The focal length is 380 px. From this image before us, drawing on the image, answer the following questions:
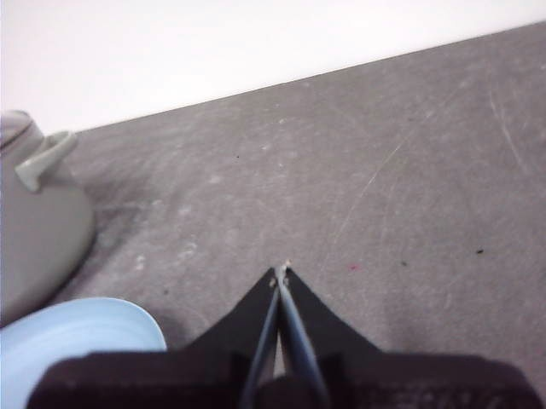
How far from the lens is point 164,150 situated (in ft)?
1.982

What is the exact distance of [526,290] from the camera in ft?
0.785

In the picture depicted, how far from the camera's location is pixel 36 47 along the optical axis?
72.9 cm

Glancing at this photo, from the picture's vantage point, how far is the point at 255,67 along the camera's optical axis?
724 mm

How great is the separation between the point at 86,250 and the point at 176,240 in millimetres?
88

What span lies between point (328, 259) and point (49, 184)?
0.830 ft

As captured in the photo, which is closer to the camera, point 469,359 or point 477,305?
point 469,359

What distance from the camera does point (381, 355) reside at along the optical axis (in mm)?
58

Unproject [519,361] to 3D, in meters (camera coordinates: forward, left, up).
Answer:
(0.206, -0.128, -0.085)

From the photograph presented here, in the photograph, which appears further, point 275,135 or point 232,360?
point 275,135

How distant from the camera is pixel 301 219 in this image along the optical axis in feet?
1.185

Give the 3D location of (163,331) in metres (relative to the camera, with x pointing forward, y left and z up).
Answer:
(0.292, 0.088, -0.097)

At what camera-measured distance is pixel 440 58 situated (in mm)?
626

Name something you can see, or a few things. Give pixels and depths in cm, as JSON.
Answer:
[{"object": "table", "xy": [385, 171], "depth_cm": 39.1}]

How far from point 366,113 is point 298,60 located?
0.826 ft

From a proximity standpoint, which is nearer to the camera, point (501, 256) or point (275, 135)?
point (501, 256)

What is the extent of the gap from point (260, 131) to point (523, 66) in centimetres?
36.6

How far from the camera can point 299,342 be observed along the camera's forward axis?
0.089m
